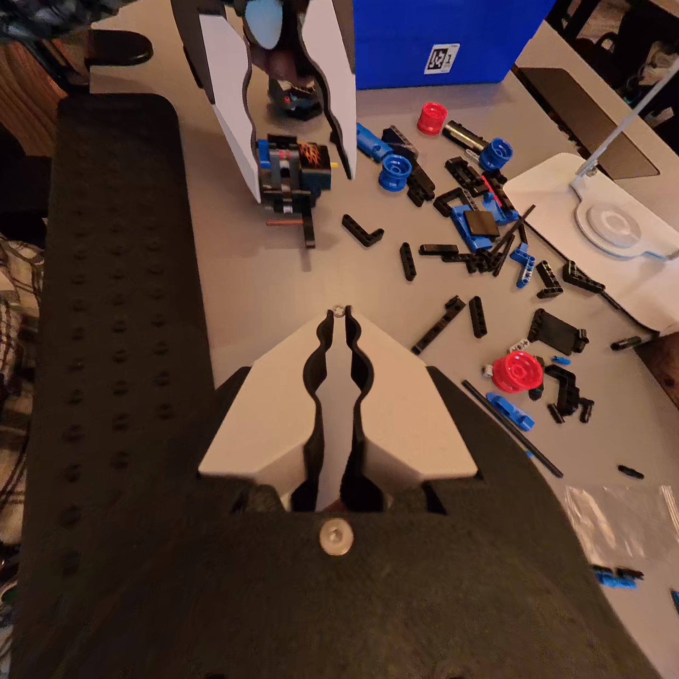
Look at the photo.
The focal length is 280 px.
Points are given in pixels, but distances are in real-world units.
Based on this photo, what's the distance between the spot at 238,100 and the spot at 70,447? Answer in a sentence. The distance separating the spot at 238,100 and the spot at 70,447 is roughly 237 mm.
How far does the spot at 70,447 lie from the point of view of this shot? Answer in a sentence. The spot at 70,447 lies at roughly 161 mm from the camera.
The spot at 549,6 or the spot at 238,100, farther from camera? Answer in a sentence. Depth comparison of the spot at 549,6 and the spot at 238,100: the farther is the spot at 549,6.
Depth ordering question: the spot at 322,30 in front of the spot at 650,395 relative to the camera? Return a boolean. True
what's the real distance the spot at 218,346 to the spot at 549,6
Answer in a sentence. The real-world distance between the spot at 218,346 and the spot at 549,6 is approximately 566 mm.
